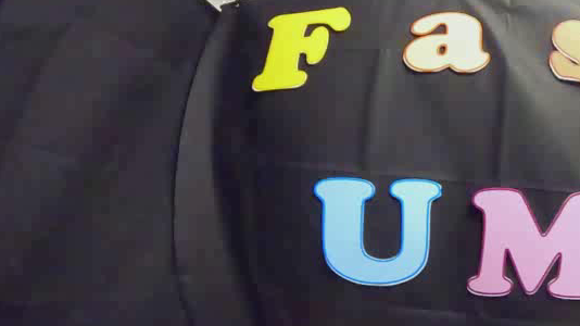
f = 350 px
Question: From where this photo was taken, how far away is pixel 515,80?
Answer: 69.1 centimetres.

Question: Estimate how far from the lens pixel 344,287 is.
Answer: 86.4 centimetres.

Question: Could you tell me how far apart pixel 326,137 and pixel 244,288 really are?
Answer: 58.1 centimetres.

Question: Pixel 464,197 — depth?
Answer: 72.8 centimetres.

Question: Estimate the camera's range to pixel 407,14.
Answer: 88.1 centimetres.

Question: If you measured straight from pixel 464,197 to pixel 407,14 with a ruler, what would you get?
Answer: 61.0 centimetres.

Question: Is pixel 320,276 or is pixel 244,288 the farther one from the camera?
Answer: Pixel 244,288.

Question: need distance pixel 515,80 to pixel 320,276
Answer: 77.1 centimetres.

